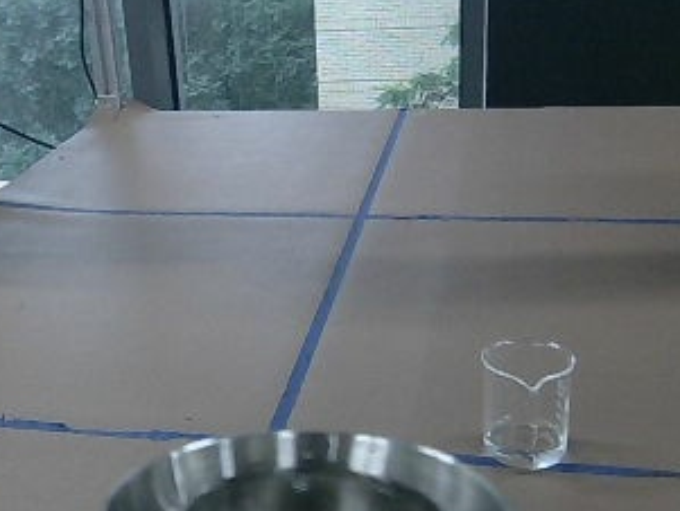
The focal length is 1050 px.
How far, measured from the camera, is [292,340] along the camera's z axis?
0.751 metres

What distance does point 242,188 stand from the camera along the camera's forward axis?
107.7 cm

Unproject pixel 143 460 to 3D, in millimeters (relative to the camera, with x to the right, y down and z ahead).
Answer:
(-115, 120, 605)

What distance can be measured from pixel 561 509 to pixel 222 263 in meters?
0.418

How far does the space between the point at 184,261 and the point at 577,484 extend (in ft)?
1.399

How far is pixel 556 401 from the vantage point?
1.940ft

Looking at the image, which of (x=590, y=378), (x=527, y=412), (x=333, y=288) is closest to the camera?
(x=527, y=412)

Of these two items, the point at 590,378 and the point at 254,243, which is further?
the point at 254,243

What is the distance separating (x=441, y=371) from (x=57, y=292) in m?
0.328

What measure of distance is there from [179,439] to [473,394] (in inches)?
7.43

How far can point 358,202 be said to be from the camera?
3.368 ft

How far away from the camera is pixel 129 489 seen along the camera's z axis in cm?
21.9

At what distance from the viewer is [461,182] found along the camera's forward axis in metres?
1.075

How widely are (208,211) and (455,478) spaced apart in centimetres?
80.9

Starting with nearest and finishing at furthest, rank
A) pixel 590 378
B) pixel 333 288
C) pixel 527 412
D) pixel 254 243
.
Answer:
pixel 527 412 < pixel 590 378 < pixel 333 288 < pixel 254 243

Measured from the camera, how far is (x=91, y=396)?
676 millimetres

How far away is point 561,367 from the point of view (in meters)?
0.605

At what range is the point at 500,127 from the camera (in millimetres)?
1260

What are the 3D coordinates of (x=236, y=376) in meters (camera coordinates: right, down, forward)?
(-0.070, 0.081, 0.700)

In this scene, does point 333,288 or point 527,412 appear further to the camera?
point 333,288

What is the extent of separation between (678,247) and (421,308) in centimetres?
24.0

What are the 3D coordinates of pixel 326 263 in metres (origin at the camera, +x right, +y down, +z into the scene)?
(-0.012, 0.007, 0.886)
